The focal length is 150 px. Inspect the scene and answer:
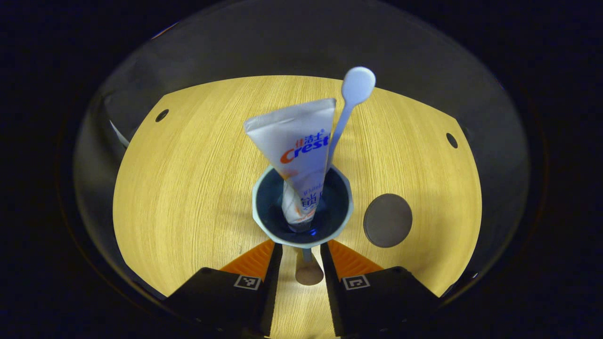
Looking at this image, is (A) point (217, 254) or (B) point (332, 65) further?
(B) point (332, 65)

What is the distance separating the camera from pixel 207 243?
7.32 inches

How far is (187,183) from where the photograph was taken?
22.2cm

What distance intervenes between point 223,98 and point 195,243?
0.370 metres

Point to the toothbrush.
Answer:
(348, 108)

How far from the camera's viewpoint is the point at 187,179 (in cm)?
22.5

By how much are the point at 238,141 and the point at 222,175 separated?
0.076 metres

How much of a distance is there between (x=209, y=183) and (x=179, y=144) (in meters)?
0.153

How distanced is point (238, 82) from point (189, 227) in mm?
407

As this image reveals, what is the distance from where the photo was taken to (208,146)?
0.250m

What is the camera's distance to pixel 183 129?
0.269 m

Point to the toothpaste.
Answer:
(302,155)

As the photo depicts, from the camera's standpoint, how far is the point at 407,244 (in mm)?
186

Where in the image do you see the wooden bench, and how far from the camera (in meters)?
(188,179), 0.225 meters

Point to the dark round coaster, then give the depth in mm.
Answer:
(388, 220), 207 mm

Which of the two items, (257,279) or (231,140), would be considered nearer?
(257,279)

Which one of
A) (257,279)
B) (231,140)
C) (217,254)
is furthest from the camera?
(231,140)

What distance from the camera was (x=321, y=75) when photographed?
0.308 metres

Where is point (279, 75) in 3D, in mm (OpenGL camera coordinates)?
(-57, 294, -319)

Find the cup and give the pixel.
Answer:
(267, 199)

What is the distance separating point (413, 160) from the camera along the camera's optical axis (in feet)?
0.804

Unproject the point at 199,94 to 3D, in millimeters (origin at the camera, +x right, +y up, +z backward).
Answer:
(-297, 257, -308)
